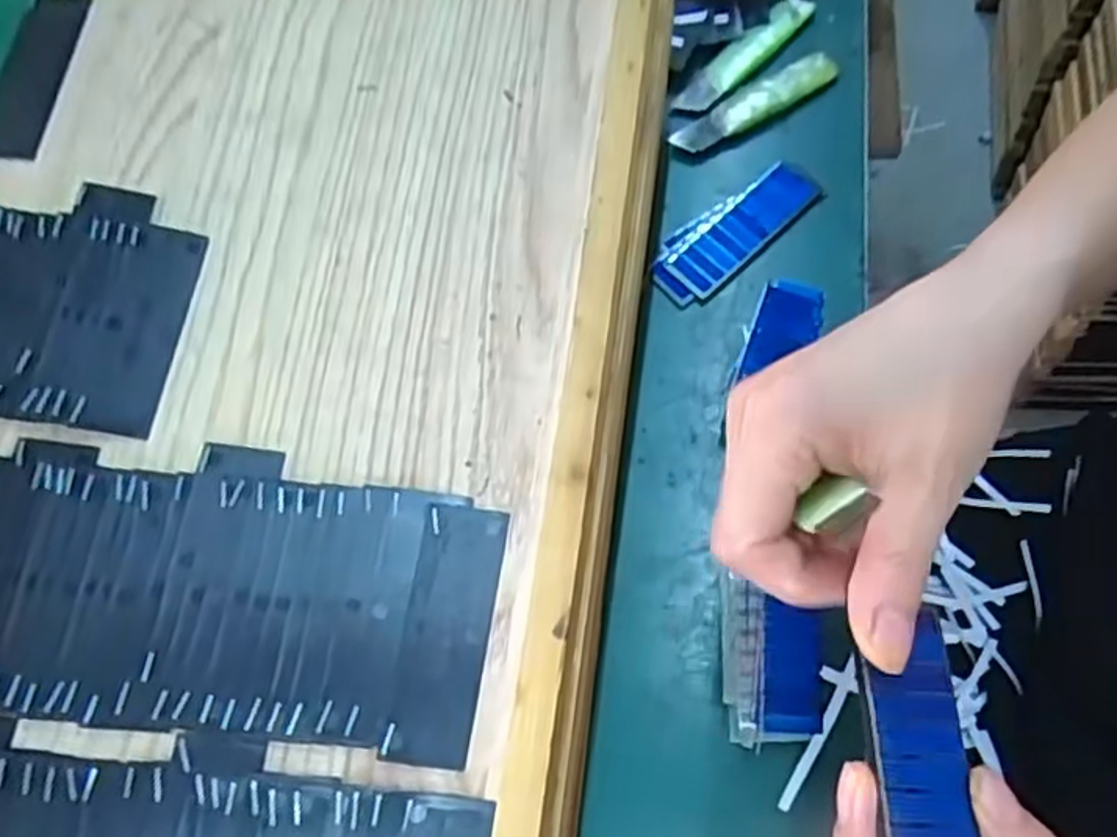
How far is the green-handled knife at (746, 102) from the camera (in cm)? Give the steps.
Edges: (677, 151), (833, 60)
True size parallel to the image plane ~ 10.0 cm
Size in pixels = sqrt((833 - 677)**2 + (151 - 60)**2) = 181 px
Focal length ~ 900 px
Distance = focal length * true size / size in pixels = 900 * 10.0 / 181 = 49.7 cm
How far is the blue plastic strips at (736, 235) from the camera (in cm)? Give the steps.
Edges: (663, 293), (802, 171)
True size parallel to the image plane ~ 9.7 cm
Size in pixels = sqrt((802 - 663)**2 + (293 - 171)**2) = 185 px
Distance = focal length * true size / size in pixels = 900 * 9.7 / 185 = 47.2 cm
